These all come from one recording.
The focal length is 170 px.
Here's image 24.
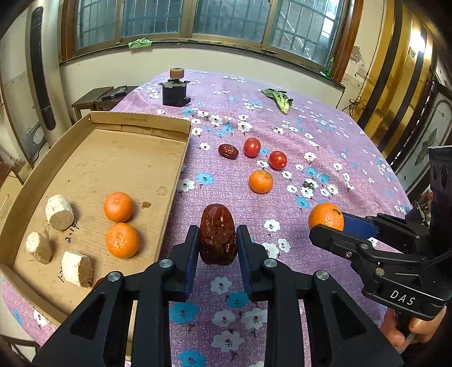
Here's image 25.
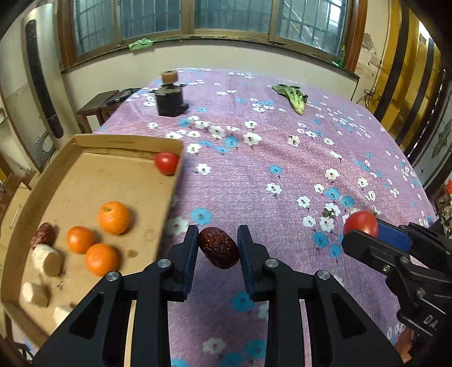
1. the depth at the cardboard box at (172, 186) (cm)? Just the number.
17.3
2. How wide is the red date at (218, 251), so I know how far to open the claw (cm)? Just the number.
2.1
